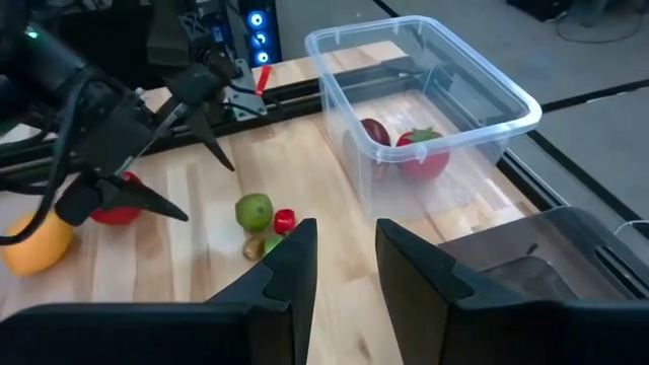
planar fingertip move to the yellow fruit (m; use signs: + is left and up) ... 0.327, -0.146
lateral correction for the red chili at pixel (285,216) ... left
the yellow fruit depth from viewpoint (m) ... 0.356
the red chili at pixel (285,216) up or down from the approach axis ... down
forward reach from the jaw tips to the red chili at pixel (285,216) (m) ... 0.260
